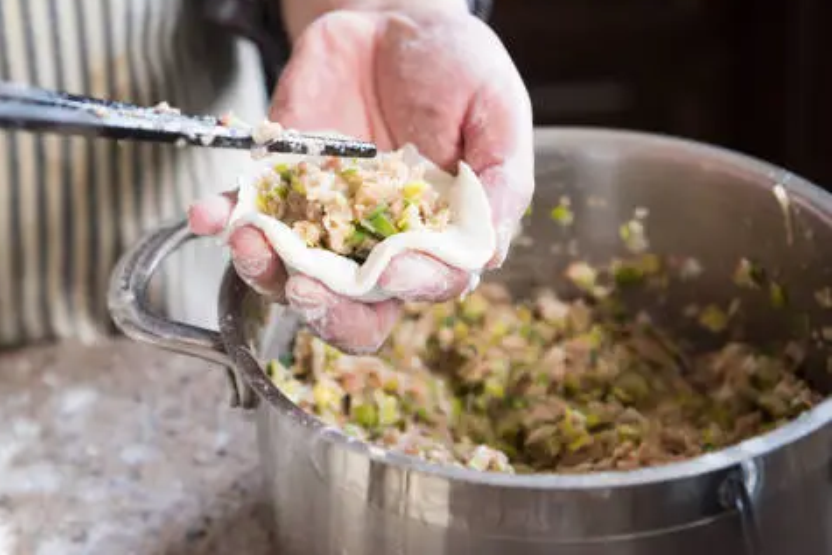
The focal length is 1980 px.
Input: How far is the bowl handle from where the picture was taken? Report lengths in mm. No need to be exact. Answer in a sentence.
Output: The depth is 606 mm.
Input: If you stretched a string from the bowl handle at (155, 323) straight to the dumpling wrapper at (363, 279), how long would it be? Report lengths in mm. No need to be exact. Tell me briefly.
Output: Roughly 65 mm in a straight line.
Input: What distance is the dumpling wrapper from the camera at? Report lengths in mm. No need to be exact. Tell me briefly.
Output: Around 601 mm.
